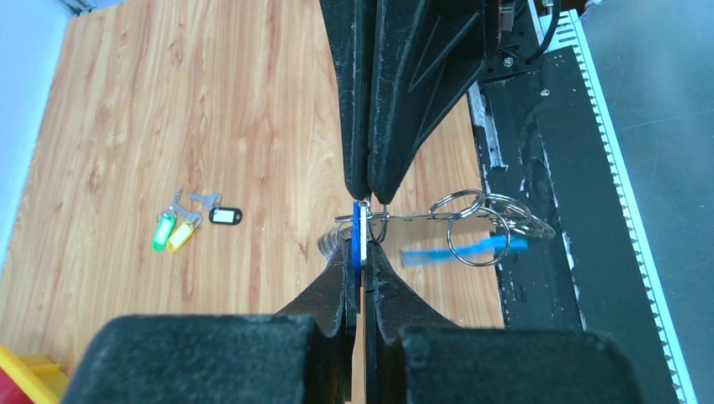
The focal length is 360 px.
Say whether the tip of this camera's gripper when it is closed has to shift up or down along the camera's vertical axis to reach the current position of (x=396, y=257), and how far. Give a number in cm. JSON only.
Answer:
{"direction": "down", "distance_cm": 3.7}

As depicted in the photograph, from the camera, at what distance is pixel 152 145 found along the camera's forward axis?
0.536 meters

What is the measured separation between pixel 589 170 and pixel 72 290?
0.656 meters

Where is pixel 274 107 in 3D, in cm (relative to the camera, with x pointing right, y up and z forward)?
(-12.1, 13.3, 49.2)

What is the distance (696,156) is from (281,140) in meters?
0.438

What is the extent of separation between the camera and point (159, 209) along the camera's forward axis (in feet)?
1.627

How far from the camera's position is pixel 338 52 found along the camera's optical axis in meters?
0.121

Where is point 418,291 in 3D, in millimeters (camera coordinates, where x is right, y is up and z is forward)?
(55, -87, 368)

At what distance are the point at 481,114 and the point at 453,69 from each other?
27.2cm

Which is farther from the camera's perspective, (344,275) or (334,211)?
(334,211)

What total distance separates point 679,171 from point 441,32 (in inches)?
12.96

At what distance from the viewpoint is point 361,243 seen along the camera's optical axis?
0.129m

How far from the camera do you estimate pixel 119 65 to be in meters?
0.615

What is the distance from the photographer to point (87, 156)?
0.569 m

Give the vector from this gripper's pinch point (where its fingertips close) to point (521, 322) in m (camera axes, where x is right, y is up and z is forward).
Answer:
(0.147, -0.091, 0.184)

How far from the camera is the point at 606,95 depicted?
0.371 metres

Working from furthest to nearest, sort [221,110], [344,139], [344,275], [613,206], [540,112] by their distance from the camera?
[221,110] > [540,112] > [613,206] > [344,139] > [344,275]

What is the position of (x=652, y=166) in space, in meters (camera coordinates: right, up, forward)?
(0.272, 0.037, 0.340)

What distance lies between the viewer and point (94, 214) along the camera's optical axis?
1.731 ft

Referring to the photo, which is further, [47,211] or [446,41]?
[47,211]

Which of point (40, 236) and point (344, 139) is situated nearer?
point (344, 139)

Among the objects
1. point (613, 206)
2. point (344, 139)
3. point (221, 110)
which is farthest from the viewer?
point (221, 110)

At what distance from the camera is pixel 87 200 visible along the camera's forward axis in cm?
53.9

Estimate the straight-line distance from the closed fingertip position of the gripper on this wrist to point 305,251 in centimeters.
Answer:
27.7

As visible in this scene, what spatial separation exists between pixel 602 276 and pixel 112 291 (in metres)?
0.570

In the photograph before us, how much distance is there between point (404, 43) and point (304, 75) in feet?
1.357

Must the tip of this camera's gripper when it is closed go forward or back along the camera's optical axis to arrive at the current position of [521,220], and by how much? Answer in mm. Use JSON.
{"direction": "forward", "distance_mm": 210}
